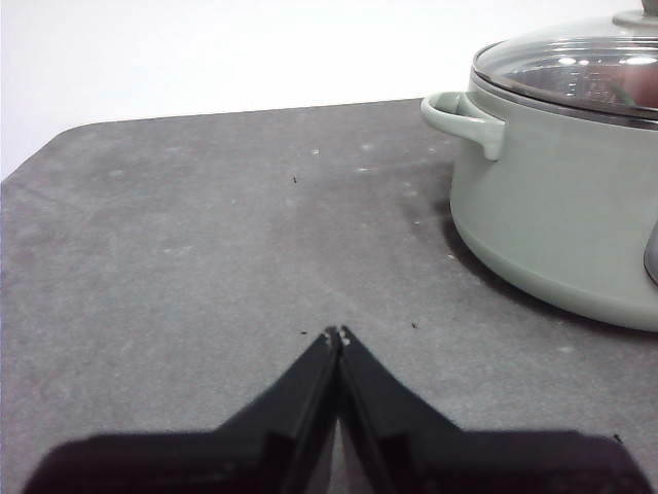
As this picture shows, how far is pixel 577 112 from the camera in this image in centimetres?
23.9

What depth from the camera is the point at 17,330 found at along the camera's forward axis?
330 millimetres

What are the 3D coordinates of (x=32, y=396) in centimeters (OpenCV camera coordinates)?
(-18.1, 8.9, 27.9)

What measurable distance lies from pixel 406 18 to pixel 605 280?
0.59 m

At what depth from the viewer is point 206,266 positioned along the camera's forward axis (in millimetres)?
386

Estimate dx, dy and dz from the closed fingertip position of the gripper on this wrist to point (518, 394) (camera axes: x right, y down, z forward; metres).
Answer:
(0.102, 0.055, 0.129)

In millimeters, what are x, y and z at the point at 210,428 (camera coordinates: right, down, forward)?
(-68, 98, 254)

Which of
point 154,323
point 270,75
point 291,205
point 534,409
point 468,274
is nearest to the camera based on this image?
point 534,409

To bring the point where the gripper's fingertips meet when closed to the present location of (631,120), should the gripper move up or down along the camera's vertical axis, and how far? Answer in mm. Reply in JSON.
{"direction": "up", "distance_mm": 87}

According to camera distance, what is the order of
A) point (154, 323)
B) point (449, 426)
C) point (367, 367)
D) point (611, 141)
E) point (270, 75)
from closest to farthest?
1. point (449, 426)
2. point (367, 367)
3. point (611, 141)
4. point (154, 323)
5. point (270, 75)

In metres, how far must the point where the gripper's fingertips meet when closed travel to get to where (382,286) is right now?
0.22

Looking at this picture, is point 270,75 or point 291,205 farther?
point 270,75

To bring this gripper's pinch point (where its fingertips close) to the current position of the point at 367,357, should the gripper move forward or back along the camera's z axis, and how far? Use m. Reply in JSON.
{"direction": "back", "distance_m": 0.023}

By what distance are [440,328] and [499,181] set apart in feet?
0.34

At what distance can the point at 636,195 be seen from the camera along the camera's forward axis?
234 millimetres

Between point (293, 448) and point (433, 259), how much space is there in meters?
0.32

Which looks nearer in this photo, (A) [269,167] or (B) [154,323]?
(B) [154,323]

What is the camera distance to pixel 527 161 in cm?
27.0

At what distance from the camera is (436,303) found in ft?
1.09

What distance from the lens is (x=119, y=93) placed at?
729 millimetres

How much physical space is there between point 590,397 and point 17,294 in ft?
1.33

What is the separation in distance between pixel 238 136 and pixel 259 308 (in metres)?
0.38

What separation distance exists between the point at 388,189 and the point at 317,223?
9.7 cm

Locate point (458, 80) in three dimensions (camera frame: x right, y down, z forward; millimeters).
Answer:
(204, -280, 786)

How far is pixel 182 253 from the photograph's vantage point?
15.87 inches

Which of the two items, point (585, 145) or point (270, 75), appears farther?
point (270, 75)

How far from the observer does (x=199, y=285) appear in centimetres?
36.4
